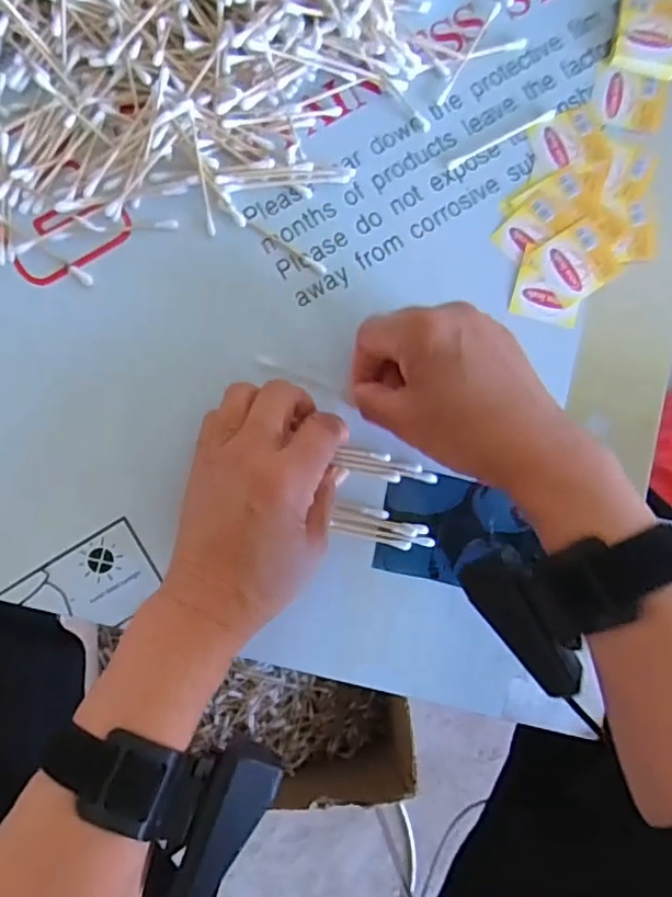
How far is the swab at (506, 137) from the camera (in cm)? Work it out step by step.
Endpoints: (445, 168), (557, 112)
True size: about 7.5 cm
Apparent size = sqrt((557 - 445)^2 + (168 - 112)^2) = 125 px
Focal length: about 640 px
Distance = focal length * true size / apparent size = 640 * 7.5 / 125 = 38.4 cm
